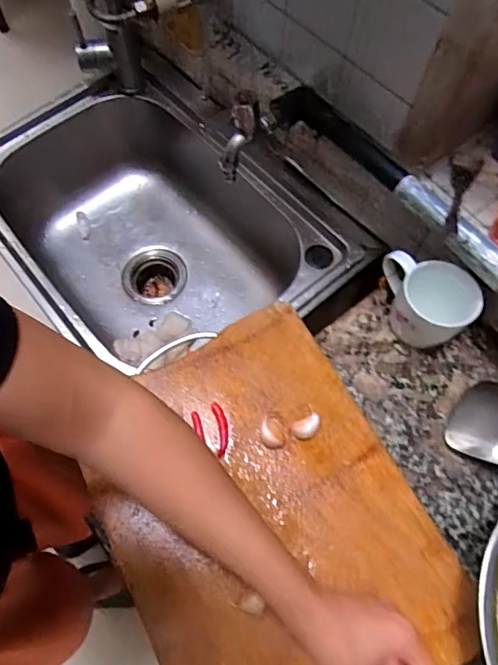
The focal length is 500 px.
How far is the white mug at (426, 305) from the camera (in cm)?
57.3
